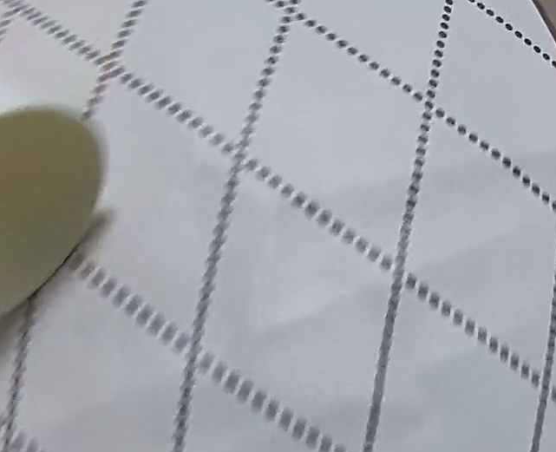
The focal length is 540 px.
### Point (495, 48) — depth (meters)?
0.197

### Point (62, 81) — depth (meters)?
0.186

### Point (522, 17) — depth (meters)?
0.203

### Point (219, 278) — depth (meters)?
0.167

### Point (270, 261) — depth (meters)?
0.169

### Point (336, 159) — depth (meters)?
0.179

